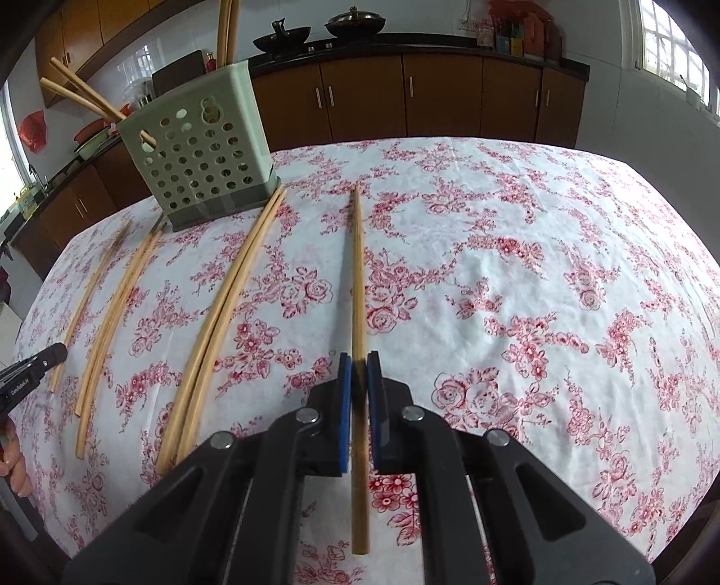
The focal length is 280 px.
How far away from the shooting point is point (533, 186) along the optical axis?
0.242 metres

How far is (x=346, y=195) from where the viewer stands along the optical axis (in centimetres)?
25.0

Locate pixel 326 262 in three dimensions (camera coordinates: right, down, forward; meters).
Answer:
(-0.023, -0.022, 0.193)

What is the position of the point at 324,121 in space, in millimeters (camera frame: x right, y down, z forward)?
(-170, -854, 1175)

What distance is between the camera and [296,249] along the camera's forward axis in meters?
0.206

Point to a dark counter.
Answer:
(405, 47)

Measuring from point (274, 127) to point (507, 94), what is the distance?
1247 millimetres

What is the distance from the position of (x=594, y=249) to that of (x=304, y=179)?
30.0cm

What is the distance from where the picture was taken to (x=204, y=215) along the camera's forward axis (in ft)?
0.828

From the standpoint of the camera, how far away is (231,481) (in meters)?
0.052

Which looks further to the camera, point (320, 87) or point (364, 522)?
point (320, 87)

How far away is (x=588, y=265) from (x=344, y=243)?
0.657ft

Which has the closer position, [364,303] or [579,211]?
[364,303]

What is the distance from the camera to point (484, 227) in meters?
0.203

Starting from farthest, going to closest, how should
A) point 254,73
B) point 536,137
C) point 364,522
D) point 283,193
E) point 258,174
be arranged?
1. point 536,137
2. point 254,73
3. point 283,193
4. point 258,174
5. point 364,522

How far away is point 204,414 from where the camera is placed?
0.128 m

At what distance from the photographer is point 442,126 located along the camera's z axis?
1215 mm

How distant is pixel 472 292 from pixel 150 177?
30.7 centimetres
